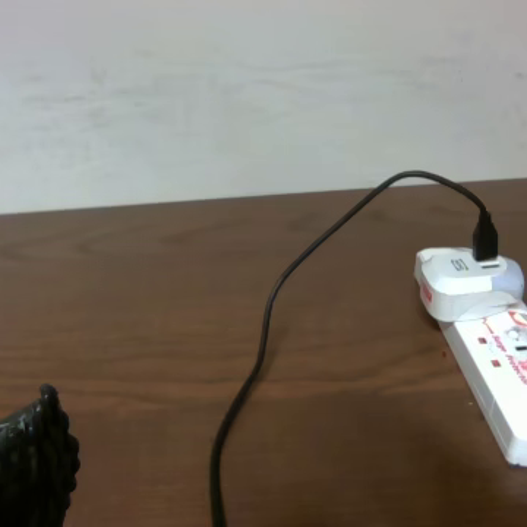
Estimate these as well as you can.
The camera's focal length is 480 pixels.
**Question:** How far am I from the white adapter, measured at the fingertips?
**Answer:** 9.8 inches

